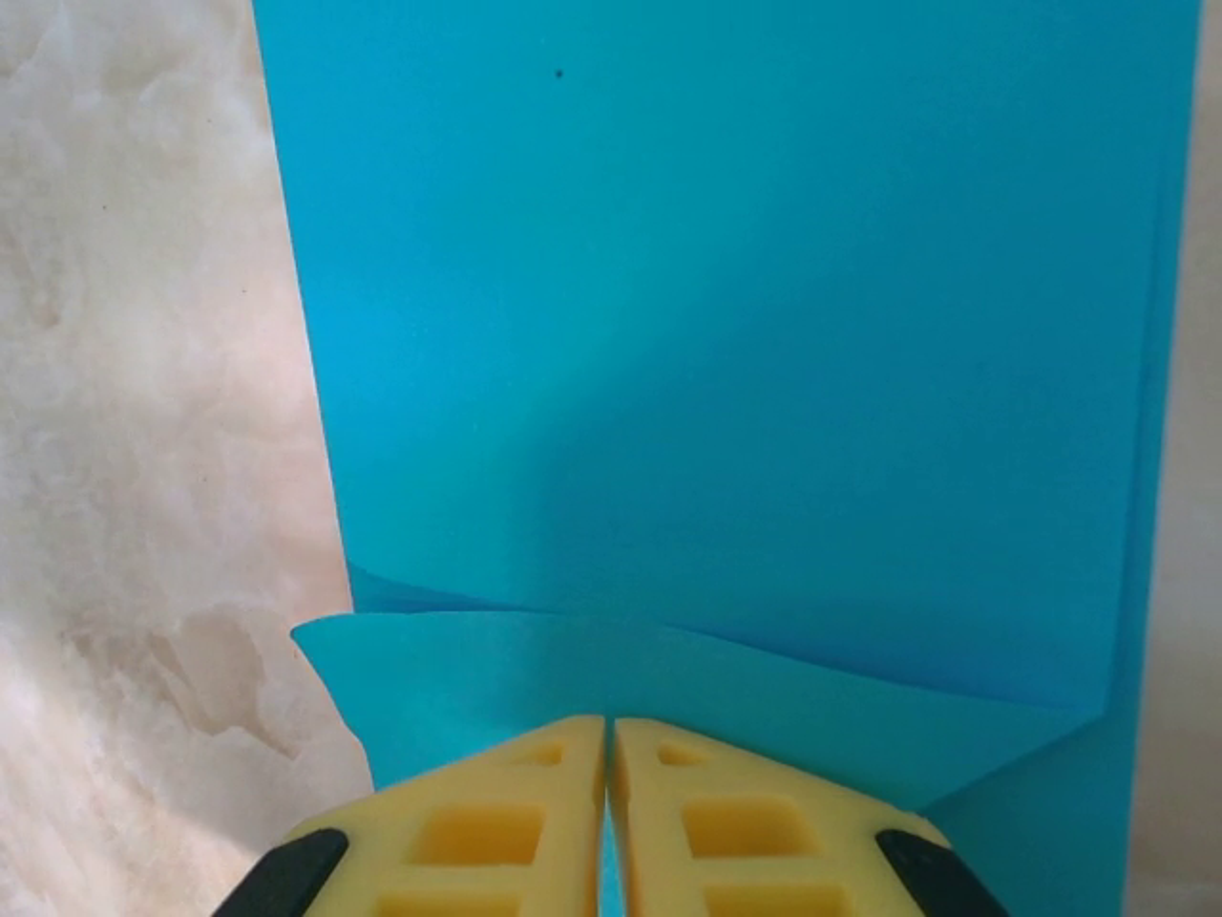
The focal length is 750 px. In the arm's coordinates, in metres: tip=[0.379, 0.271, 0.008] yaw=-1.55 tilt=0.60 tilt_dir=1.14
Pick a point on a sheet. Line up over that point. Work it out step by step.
Sheet: pixel (726, 325)
Spot straight below the gripper: (616, 750)
Offset right in the image ≈ 0.014 m
Offset up in the image ≈ 0.053 m
Image right, in the arm's axes = (cos(yaw), sin(yaw)) = (cos(-1.55), sin(-1.55)) = (0.021, -1.000)
Image up, in the arm's axes = (-sin(yaw), cos(yaw)) = (1.000, 0.021)
Move = offset right · image right + offset up · image up = 0.014 · (0.021, -1.000) + 0.053 · (1.000, 0.021) = (0.053, -0.013) m
Goal = tip + move = (0.379, 0.271) + (0.053, -0.013) = (0.432, 0.258) m
Distance to move = √(0.053² + (-0.013)²) = 0.055 m
Already lined up (within 0.02 m)? 0.055 ≥ 0.02, so no
